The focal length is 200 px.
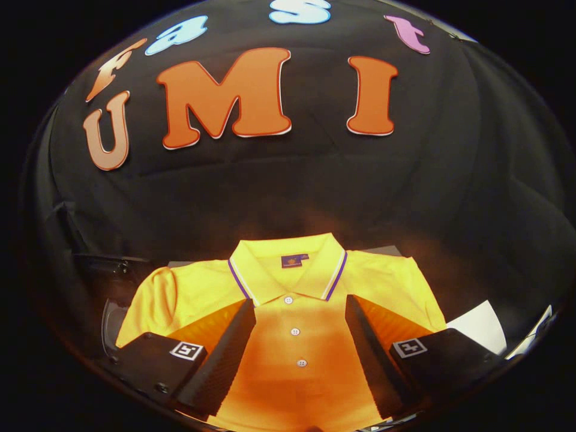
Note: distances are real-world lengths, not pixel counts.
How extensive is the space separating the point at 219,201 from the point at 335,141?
44.0 centimetres

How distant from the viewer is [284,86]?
17.52 inches

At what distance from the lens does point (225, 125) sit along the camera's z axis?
49.4cm

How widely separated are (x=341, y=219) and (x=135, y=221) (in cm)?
85.4

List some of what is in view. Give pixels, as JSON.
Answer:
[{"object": "yellow polo shirt", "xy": [296, 287]}]

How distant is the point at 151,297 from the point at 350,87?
2.439 ft

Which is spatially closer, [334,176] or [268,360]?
[268,360]

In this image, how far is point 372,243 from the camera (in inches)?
33.24

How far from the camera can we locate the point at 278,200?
66.6 centimetres

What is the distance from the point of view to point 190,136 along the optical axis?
0.49 meters

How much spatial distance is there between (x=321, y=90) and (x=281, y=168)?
31.2cm

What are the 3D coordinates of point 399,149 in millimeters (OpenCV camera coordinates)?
(400, -283, 594)

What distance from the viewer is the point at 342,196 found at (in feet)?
2.25

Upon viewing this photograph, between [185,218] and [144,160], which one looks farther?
[185,218]

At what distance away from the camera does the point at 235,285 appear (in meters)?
0.27

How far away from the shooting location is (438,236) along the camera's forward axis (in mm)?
876

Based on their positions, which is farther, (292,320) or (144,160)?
(144,160)

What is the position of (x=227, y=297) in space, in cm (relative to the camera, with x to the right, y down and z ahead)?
(-9.0, 13.3, 25.3)
